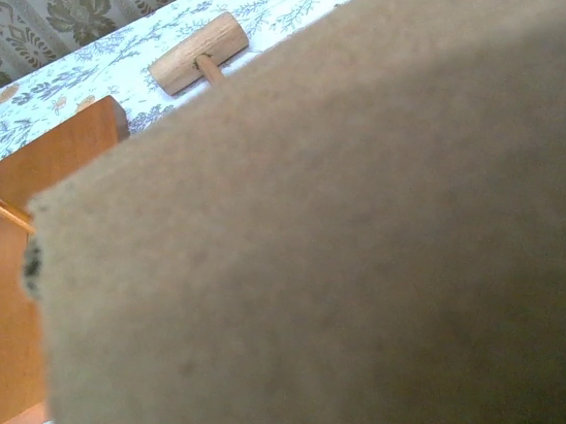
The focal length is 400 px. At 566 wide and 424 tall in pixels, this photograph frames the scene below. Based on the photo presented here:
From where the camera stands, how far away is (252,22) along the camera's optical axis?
32.3cm

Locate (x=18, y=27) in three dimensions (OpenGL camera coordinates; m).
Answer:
(-0.273, 0.190, -0.409)

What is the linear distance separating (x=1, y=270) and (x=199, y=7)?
0.28 meters

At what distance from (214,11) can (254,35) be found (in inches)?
2.78

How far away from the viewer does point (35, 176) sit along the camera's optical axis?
280 millimetres

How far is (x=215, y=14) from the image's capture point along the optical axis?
351 millimetres

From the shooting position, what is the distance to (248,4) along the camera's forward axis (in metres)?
0.34

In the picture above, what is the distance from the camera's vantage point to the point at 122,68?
0.36 metres

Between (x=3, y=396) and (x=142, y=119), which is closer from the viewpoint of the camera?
(x=3, y=396)

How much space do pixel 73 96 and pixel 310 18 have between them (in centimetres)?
22.5

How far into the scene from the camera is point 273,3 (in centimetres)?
32.6

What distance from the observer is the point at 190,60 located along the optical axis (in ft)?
0.93

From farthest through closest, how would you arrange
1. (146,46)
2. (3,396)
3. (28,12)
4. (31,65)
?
1. (31,65)
2. (28,12)
3. (146,46)
4. (3,396)

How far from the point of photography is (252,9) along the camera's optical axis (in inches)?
13.10

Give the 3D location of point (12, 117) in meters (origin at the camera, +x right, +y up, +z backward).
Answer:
(-0.264, 0.093, -0.387)

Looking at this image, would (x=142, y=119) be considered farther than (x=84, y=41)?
No

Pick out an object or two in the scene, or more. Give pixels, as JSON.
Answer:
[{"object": "cardboard panel", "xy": [358, 226]}]

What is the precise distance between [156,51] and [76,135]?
0.376ft
